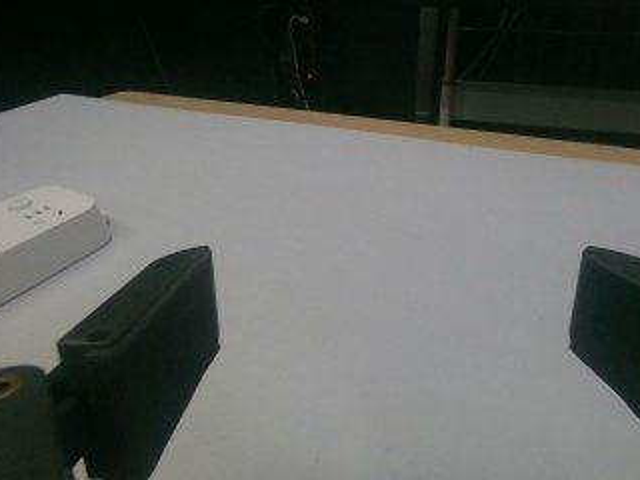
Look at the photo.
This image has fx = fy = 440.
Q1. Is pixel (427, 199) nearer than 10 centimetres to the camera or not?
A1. no

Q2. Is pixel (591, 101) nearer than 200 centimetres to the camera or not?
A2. yes

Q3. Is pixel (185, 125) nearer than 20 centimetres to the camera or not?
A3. no

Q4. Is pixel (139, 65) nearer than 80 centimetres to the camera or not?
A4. no

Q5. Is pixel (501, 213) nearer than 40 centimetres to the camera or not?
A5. yes

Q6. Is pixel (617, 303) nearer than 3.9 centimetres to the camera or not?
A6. no

